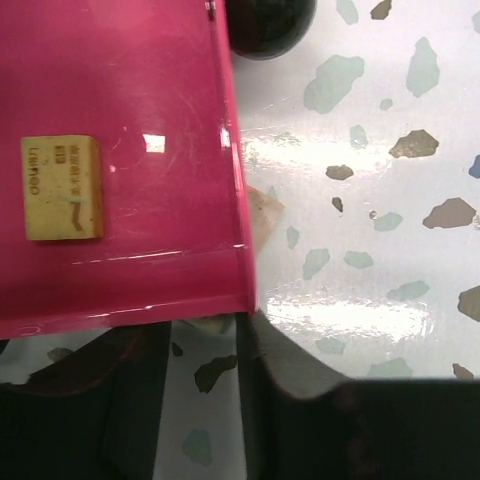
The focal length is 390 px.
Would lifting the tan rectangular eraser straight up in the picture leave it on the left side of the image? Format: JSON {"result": "yes"}
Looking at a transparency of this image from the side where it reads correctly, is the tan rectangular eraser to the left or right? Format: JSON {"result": "left"}
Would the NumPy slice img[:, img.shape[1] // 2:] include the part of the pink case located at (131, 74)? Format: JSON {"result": "no"}
